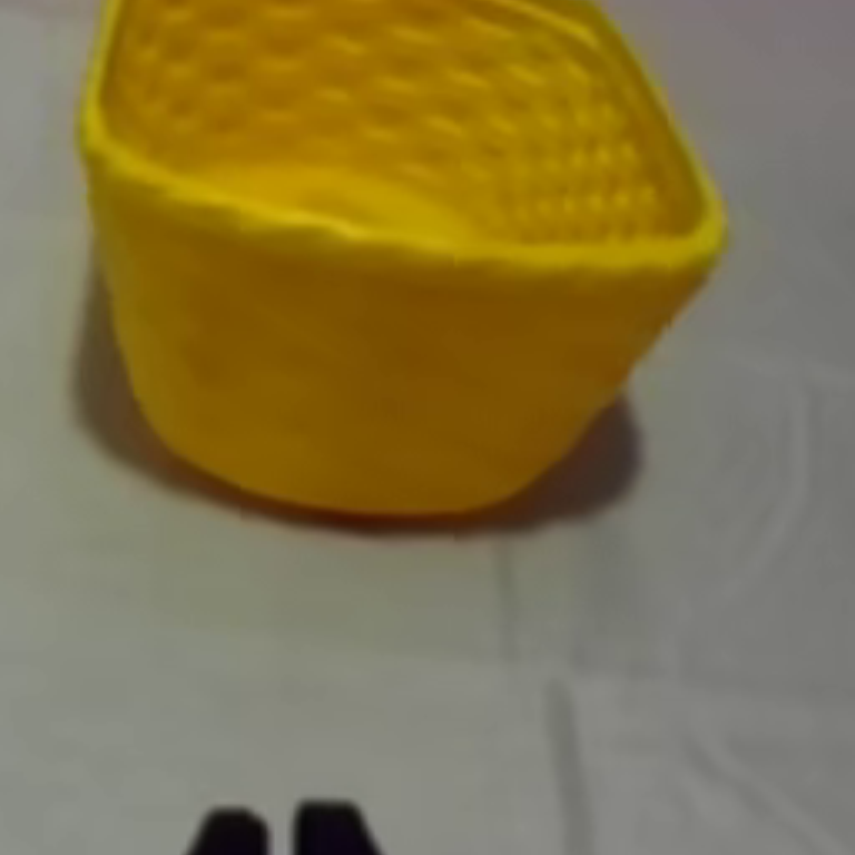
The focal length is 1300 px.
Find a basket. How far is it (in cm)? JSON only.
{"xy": [475, 205], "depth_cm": 47.6}
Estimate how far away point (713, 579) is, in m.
0.389
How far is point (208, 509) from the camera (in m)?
0.366
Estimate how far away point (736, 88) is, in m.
0.602
